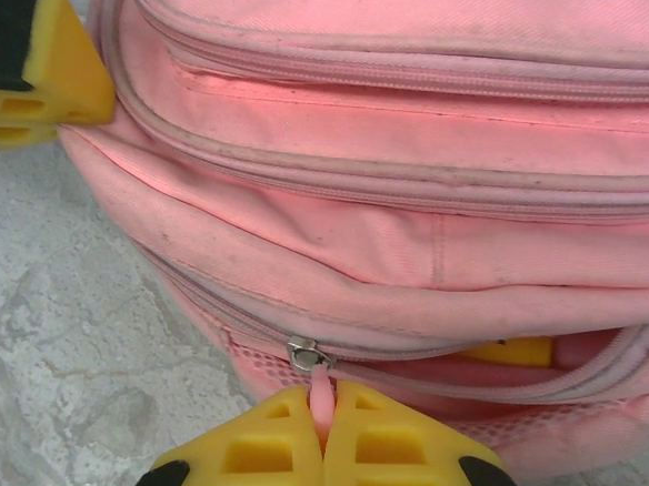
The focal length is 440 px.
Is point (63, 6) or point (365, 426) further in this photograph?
point (63, 6)

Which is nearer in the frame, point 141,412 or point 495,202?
point 495,202

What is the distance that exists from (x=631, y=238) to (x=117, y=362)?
0.695 ft

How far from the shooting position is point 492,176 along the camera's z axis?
117 mm

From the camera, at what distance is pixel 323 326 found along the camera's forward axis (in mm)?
127

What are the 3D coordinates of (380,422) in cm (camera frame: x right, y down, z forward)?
(1.0, 3.1, 7.4)

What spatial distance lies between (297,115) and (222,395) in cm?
13.2

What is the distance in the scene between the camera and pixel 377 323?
0.404ft

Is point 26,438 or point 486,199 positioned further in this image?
point 26,438

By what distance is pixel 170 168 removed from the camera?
13.4 cm

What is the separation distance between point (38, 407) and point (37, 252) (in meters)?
0.087

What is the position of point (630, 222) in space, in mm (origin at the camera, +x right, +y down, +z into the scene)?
(82, -5, 117)

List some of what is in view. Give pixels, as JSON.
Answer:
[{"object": "metal slider", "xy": [306, 352]}]

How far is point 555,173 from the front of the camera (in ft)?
0.378

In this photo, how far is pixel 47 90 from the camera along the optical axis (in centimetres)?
11.3

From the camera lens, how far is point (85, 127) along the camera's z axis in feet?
0.457

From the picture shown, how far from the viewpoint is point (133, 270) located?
0.750ft

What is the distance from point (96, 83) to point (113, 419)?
146 millimetres
